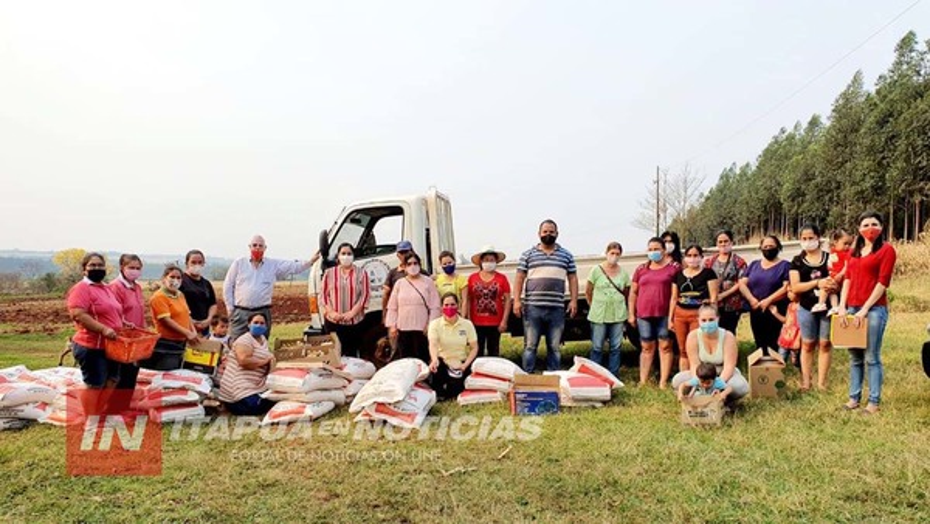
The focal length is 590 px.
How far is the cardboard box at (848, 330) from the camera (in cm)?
457.8
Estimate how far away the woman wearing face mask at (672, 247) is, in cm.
616.8
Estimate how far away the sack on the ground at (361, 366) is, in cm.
578.9
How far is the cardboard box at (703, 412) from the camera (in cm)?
446.9
